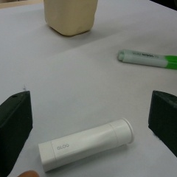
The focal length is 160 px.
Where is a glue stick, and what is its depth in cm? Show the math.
Position in the image: (88, 144)
Edges: (41, 158), (132, 130)
Span in the image = sqrt((132 - 41)**2 + (158 - 130)**2) = 95 px
Real span ~ 8.6 cm
Depth = focal length * real span / span in the image = 160 * 8.6 / 95 = 14.5 cm
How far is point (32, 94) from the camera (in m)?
0.20
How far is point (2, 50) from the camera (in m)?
0.26
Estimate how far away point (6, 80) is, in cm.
21.4
